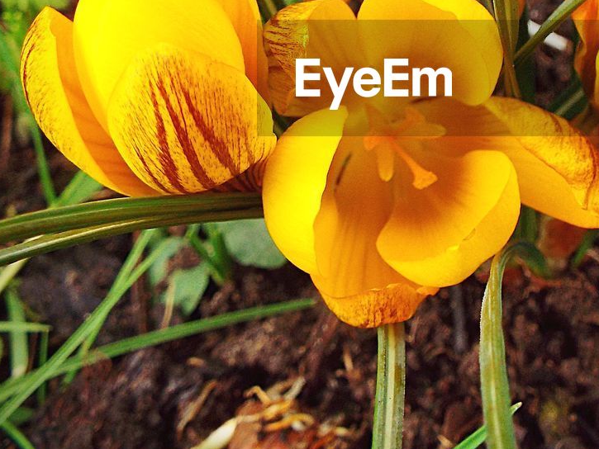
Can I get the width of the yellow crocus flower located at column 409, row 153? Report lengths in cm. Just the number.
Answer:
4.2
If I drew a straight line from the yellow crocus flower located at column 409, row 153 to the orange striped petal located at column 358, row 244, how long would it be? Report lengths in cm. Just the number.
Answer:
1.6
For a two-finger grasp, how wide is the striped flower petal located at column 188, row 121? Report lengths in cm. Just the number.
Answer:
1.7
